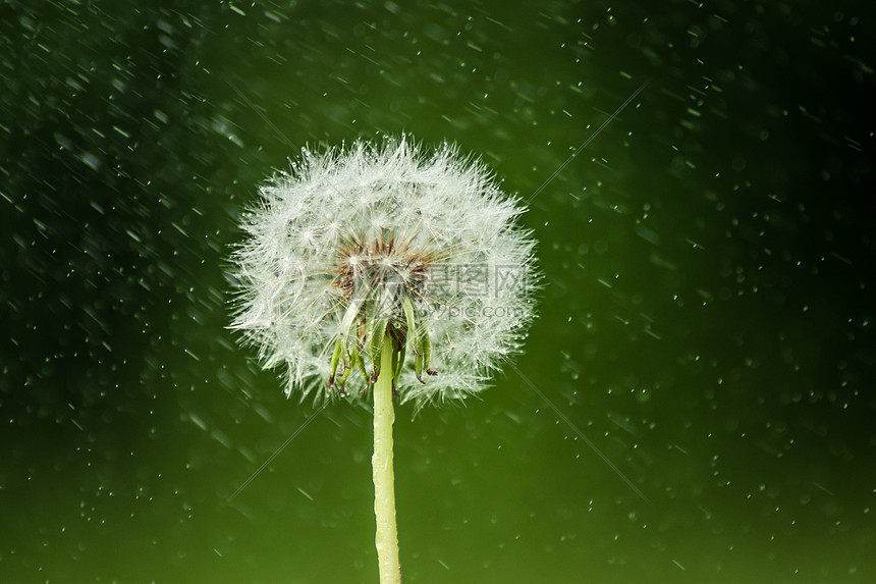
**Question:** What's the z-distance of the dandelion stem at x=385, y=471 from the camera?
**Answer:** 13.0 cm

